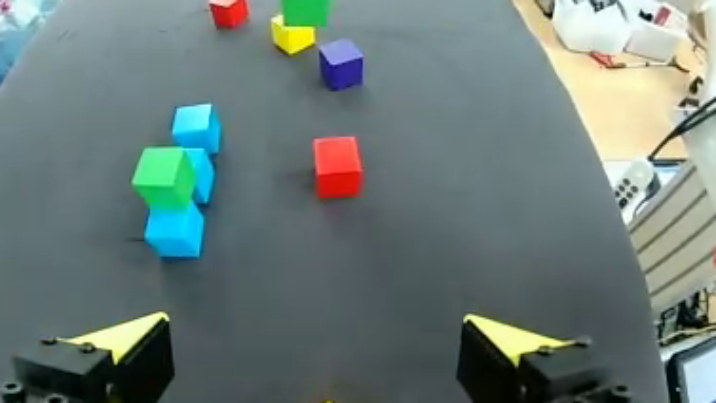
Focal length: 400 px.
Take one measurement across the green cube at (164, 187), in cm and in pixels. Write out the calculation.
True size ~ 4.1 cm
Edges: (164, 147), (164, 210)
Size in the image = 210 - 147 = 63 px
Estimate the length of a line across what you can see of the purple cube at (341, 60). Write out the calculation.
True size ~ 4.3 cm
Edges: (336, 40), (347, 86)
Size in the image = sqrt((347 - 336)**2 + (86 - 40)**2) = 47 px
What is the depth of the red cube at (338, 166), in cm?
27.8
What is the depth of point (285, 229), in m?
0.277
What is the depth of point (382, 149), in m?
0.311
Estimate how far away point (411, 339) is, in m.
0.226
